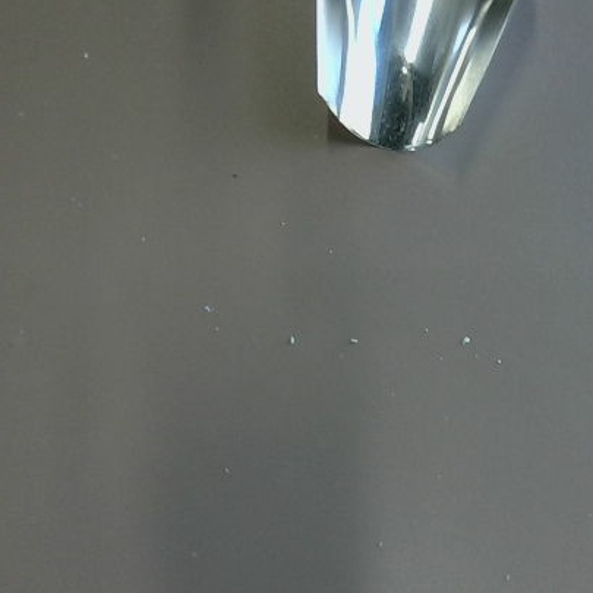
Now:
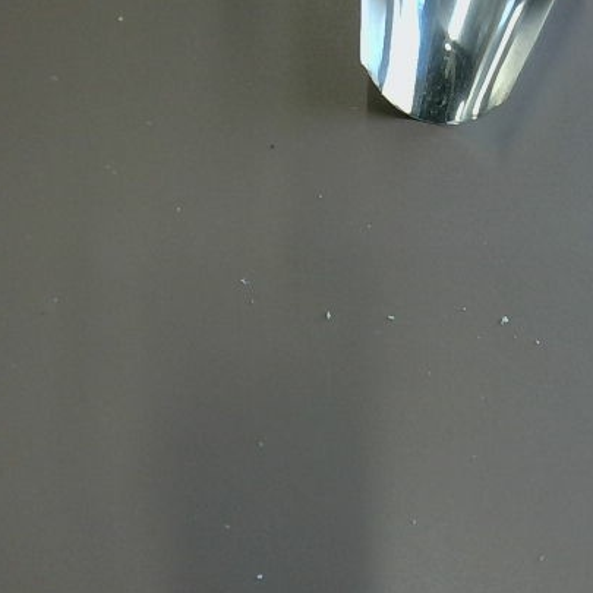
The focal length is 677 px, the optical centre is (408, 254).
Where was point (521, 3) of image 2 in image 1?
[473, 31]
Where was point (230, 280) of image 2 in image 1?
[195, 308]
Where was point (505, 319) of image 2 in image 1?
[467, 340]
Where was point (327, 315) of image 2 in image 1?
[291, 340]
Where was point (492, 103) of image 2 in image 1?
[447, 128]
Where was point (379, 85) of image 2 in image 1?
[337, 113]
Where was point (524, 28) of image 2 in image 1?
[477, 55]
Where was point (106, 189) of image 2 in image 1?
[72, 221]
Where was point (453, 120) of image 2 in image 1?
[411, 146]
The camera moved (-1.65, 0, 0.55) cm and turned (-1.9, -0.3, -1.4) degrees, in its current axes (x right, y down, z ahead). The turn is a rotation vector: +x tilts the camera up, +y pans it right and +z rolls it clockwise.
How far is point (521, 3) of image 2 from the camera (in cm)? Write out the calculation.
Match in image 1: (473, 31)
Lens distortion: small
With the camera's turn undone = (473, 31) rotated by (1.9, 0.3, 1.4) degrees = (483, 7)
Shift in x = 483 − 521 = -38 px
Pixels from centre = 483 − 408 = 75 px
Depth = (focal length × move right − pixels from centre × move ahead) / shift = (677 × (-1.65) − 75 × 0.55) / (-38) = (-1117.05 − 41.25) / (-38) = -1158.3 / (-38) = 30.5 cm
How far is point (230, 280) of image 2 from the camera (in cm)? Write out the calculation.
Match in image 1: (195, 308)
Lens distortion: small
With the camera's turn undone = (195, 308) rotated by (1.9, 0.3, 1.4) degrees = (198, 280)
Shift in x = 198 − 230 = -32 px
Pixels from centre = 198 − 408 = -210 px
Depth = (focal length × move right − pixels from centre × move ahead) / shift = (677 × (-1.65) − (-210) × 0.55) / (-32) = (-1117.05 − (-115.5)) / (-32) = -1001.55 / (-32) = 31.3 cm
